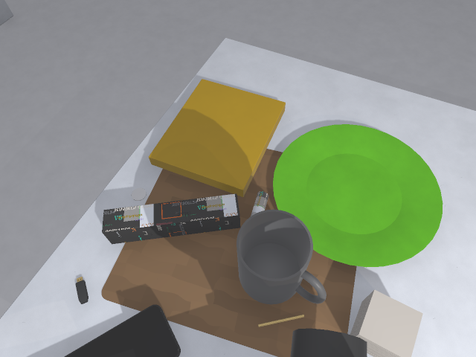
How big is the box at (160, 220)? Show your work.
Physical size ≈ 19.7 cm
Endpoints: (102, 227), (239, 211)
Apparent size = √((239 − 102)² + (227 − 211)²) = 138 px
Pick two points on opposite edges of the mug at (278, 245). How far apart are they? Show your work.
Physical size ≈ 12.5 cm
Endpoints: (276, 210), (283, 301)
Apparent size = √((283 − 276)² + (301 − 210)²) = 91 px
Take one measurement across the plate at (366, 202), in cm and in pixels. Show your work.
Physical size ≈ 25.9 cm
Endpoints: (306, 133), (413, 255)
Apparent size = √((413 − 306)² + (255 − 133)²) = 162 px
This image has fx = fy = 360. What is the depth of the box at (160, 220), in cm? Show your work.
Depth = focal length × physical size / apparent size = 360 × 19.7 / 138 = 51.4 cm
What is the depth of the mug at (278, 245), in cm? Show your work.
Depth = focal length × physical size / apparent size = 360 × 12.5 / 91 = 49.5 cm
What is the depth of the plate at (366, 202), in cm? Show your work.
Depth = focal length × physical size / apparent size = 360 × 25.9 / 162 = 57.6 cm
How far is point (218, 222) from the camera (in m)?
0.53
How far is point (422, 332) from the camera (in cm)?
47.2
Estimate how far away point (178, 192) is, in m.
0.60
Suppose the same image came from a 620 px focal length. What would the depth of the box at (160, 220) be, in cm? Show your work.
Depth = focal length × physical size / apparent size = 620 × 19.7 / 138 = 88.5 cm
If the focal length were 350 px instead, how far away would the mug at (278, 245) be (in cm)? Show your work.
Depth = focal length × physical size / apparent size = 350 × 12.5 / 91 = 48.1 cm
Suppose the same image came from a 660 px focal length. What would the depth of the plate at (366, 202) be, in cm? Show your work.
Depth = focal length × physical size / apparent size = 660 × 25.9 / 162 = 105.5 cm
